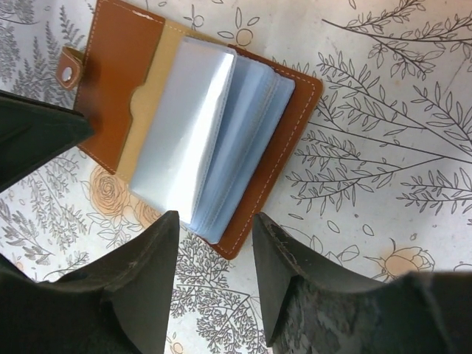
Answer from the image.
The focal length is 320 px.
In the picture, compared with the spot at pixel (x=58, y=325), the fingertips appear higher.
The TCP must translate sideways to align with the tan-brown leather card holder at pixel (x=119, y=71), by 6.2 cm left.
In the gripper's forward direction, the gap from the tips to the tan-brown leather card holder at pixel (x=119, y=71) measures 10.2 cm.
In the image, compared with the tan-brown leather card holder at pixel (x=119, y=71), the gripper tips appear lower.
